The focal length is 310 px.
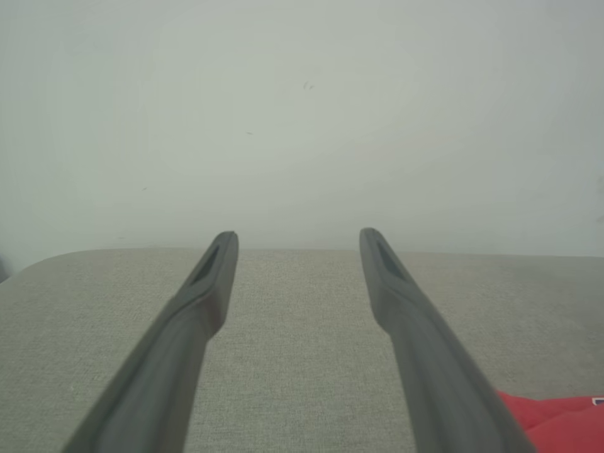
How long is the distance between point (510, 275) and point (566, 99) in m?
0.44

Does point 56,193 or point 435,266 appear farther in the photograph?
point 56,193

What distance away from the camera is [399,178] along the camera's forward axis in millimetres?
645

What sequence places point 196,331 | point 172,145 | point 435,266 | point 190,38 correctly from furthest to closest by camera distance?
1. point 172,145
2. point 190,38
3. point 435,266
4. point 196,331

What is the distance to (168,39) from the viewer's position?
0.52 m

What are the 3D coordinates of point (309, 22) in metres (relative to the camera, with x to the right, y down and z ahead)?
(0.014, -0.355, 0.521)

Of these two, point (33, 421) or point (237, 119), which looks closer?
point (33, 421)

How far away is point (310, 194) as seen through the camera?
2.132 feet

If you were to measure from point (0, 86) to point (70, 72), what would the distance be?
5.26 inches

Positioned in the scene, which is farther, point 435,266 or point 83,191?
point 83,191

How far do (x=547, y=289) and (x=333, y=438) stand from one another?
37.9 centimetres

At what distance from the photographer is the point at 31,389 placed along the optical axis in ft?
0.83

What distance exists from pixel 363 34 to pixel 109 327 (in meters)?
0.58

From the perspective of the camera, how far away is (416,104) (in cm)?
58.4

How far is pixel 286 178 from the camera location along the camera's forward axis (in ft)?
2.08

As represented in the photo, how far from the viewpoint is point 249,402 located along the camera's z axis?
0.25 m

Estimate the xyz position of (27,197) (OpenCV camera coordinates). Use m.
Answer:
(-0.562, -0.059, 0.634)

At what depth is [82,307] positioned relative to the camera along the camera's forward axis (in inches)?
13.78

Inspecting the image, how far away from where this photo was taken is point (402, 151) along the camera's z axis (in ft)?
2.04

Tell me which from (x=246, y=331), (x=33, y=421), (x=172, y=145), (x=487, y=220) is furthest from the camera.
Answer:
(x=487, y=220)

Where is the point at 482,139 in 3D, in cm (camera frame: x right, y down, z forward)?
(37.6, -18.1, 61.9)

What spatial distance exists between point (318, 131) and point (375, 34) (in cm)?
19.7

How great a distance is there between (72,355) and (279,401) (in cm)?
19.6
